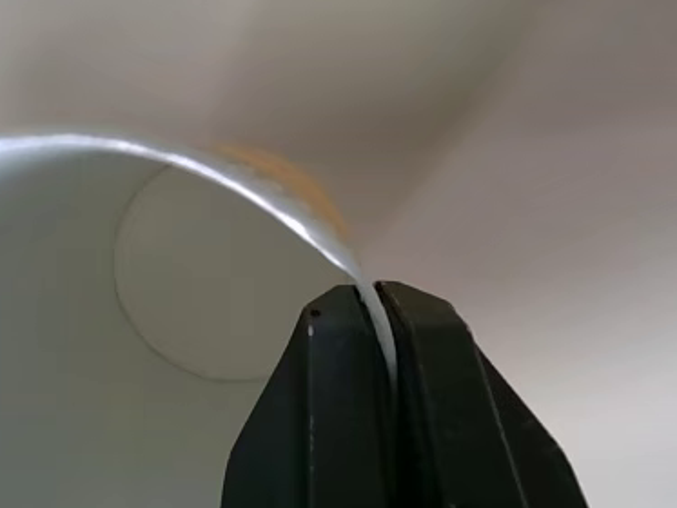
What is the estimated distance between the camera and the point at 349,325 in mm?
78

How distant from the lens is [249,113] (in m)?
0.18

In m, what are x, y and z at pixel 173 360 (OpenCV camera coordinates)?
(-0.039, 0.025, 0.166)

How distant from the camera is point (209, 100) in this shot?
0.587 feet

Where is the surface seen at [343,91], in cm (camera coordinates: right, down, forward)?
(0.1, -3.9, 17.4)

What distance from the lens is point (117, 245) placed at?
0.546 ft

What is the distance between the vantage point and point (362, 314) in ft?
0.26

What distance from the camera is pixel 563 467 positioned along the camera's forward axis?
0.07m

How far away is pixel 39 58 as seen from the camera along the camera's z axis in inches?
7.25

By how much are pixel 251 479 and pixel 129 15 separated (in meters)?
0.15

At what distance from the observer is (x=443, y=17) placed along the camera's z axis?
16.7 centimetres

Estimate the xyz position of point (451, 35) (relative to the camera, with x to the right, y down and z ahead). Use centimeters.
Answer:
(2.6, -5.1, 16.7)

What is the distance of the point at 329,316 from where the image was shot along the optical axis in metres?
0.08

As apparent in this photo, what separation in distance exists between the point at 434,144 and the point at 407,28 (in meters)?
0.03
